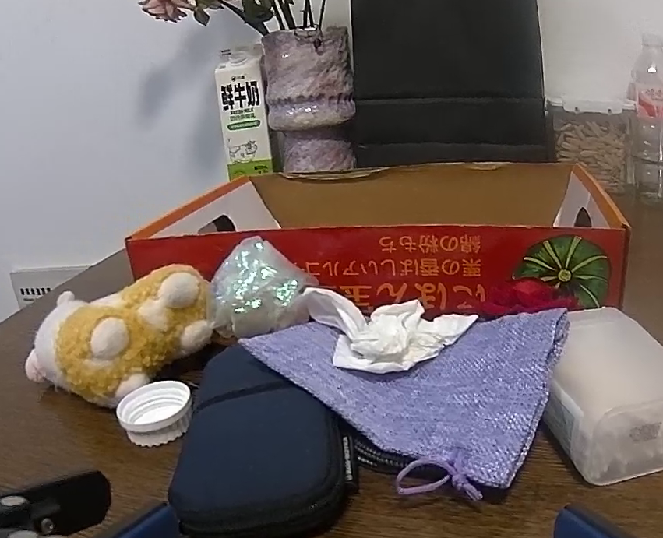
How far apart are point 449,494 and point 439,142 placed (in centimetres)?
60.8

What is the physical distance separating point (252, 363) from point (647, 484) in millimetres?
194

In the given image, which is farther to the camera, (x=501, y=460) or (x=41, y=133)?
(x=41, y=133)

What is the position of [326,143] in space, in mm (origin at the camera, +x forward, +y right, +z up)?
(831, -9, 183)

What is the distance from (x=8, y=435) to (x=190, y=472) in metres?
0.17

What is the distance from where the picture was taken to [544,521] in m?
0.20

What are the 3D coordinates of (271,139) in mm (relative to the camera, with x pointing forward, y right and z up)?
(879, -93, 201)

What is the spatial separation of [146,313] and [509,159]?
1.816ft

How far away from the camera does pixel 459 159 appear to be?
755 millimetres

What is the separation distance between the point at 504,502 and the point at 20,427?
0.924 ft

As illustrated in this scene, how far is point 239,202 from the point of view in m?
0.56

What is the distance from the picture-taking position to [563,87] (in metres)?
0.77

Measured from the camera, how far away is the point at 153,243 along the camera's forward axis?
38.7 cm

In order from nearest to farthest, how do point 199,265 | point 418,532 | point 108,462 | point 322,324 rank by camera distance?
point 418,532 → point 108,462 → point 322,324 → point 199,265

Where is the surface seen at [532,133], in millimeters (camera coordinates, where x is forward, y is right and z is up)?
(705, 254, 182)

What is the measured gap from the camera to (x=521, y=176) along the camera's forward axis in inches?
20.66

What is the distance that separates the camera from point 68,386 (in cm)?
31.5

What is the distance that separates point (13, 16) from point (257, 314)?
1.19m

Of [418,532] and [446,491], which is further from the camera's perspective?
[446,491]

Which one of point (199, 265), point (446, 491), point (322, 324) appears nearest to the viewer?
point (446, 491)

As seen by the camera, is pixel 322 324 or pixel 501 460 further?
pixel 322 324

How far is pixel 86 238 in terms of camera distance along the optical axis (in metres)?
1.21

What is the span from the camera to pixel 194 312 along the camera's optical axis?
33.3 centimetres
